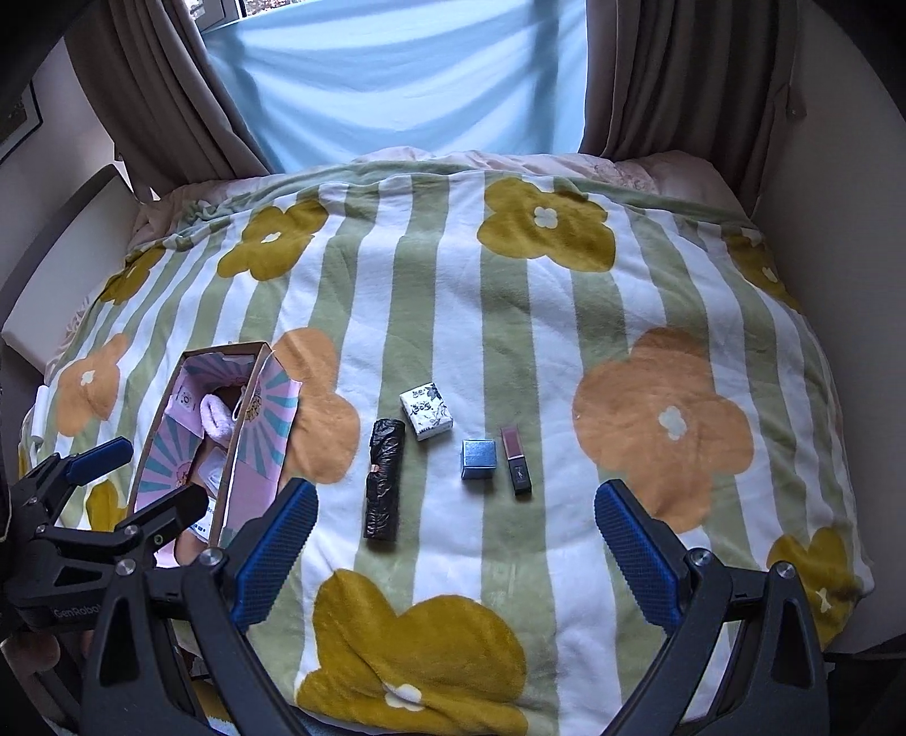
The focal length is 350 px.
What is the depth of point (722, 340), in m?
0.391
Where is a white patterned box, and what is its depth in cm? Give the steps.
Location: (426, 411)
Edges: (415, 387), (437, 434)
Apparent size = √((437 − 415)² + (434 − 387)²) = 52 px
Real size ≈ 6.5 cm
Depth = focal length × real size ÷ apparent size = 350 × 6.5 ÷ 52 = 43.8 cm
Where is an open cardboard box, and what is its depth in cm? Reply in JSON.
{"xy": [249, 442], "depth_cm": 34.1}
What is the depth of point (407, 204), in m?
0.611
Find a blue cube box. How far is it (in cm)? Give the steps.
Location: (479, 460)
Edges: (479, 439), (479, 479)
Apparent size = 479 − 439 = 40 px
Real size ≈ 4.5 cm
Depth = focal length × real size ÷ apparent size = 350 × 4.5 ÷ 40 = 39.4 cm
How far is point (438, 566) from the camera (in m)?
0.331
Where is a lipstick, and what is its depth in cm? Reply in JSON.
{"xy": [516, 460], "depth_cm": 38.2}
